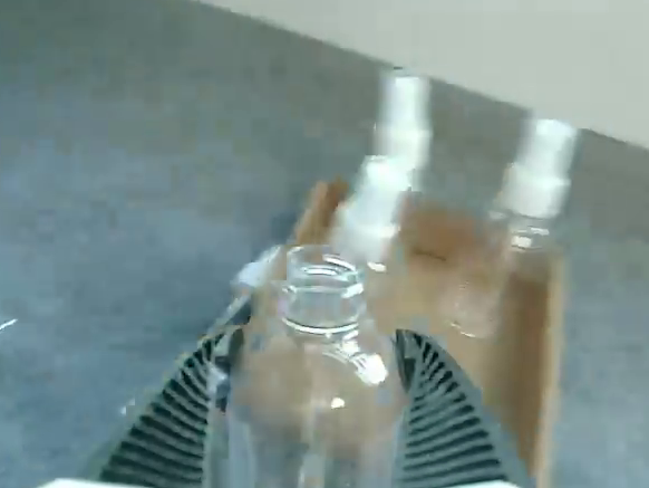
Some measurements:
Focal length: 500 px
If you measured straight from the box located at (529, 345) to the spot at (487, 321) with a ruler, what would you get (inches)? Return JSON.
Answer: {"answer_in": 1.4}
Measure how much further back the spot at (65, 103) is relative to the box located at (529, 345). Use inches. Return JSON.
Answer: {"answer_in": 4.6}
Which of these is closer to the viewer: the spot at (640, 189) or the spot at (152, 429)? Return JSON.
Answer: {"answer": "spot at (152, 429)"}
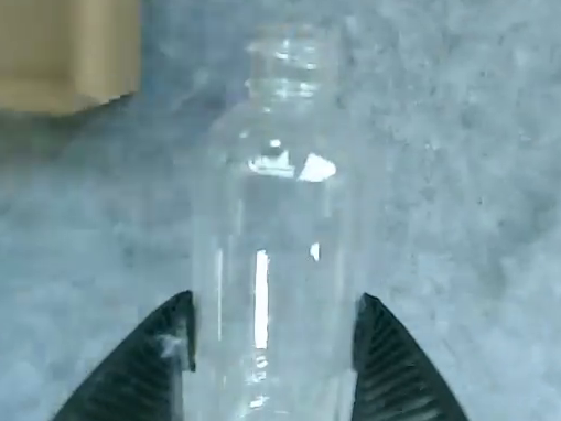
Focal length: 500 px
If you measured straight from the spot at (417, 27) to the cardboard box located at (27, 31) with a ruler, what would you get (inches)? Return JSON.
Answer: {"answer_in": 4.6}
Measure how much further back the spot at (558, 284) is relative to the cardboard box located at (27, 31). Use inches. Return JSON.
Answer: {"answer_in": 0.9}
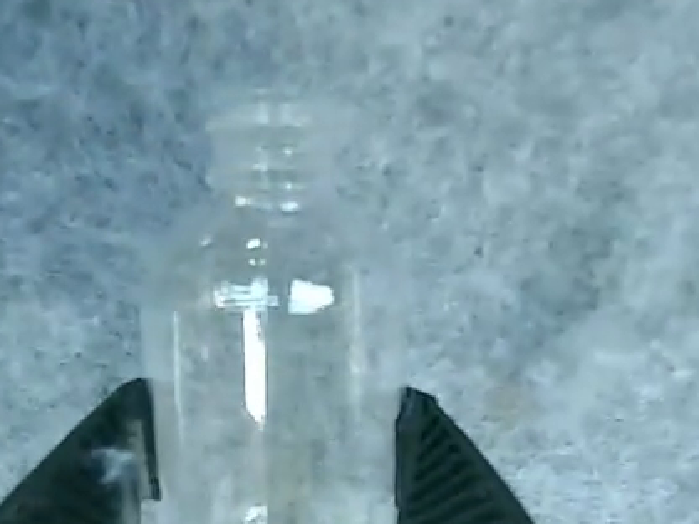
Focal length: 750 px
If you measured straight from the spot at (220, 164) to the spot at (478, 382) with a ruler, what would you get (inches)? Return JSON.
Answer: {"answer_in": 2.6}
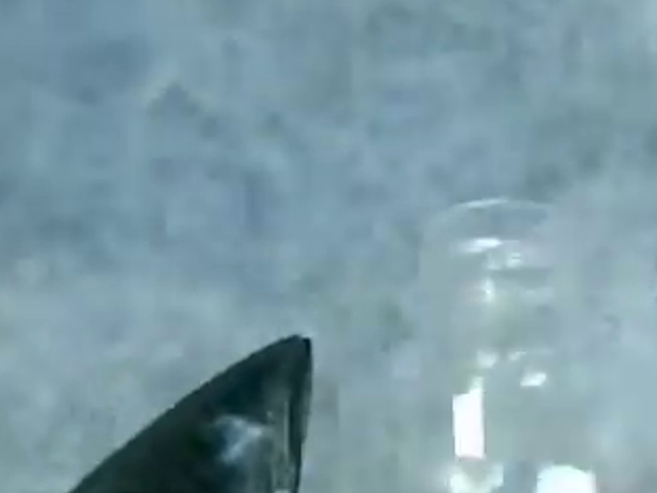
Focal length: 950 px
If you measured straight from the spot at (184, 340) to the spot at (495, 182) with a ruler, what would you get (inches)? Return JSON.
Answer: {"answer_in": 1.9}
